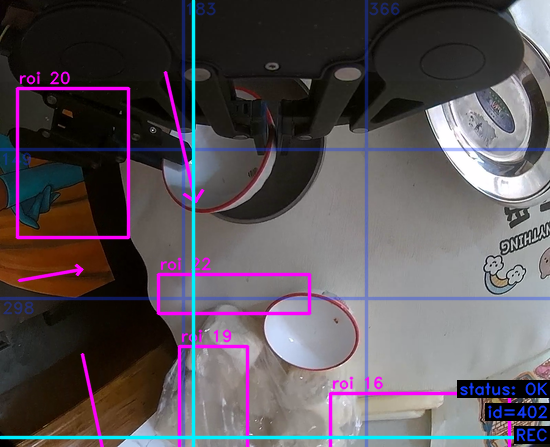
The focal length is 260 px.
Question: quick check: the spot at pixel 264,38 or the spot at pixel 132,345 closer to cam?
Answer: The spot at pixel 264,38

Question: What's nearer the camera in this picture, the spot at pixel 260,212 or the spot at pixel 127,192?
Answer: The spot at pixel 260,212

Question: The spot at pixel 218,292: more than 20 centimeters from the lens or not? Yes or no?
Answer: Yes

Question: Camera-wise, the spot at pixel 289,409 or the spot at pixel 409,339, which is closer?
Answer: The spot at pixel 289,409

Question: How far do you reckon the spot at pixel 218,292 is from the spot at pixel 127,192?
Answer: 18.3 centimeters

